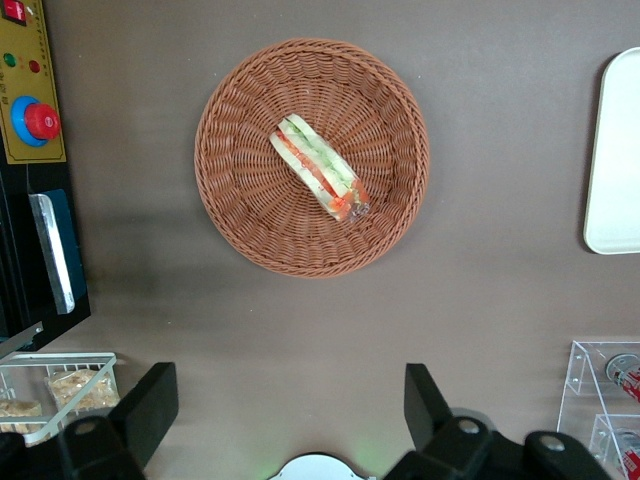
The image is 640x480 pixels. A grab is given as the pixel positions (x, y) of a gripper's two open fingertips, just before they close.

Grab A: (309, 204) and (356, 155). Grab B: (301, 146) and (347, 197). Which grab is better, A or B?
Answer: A

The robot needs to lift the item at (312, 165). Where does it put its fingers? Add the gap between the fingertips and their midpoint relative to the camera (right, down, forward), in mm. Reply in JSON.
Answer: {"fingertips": [[302, 192], [347, 150]], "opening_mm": 72, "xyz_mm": [2, -86, 450]}

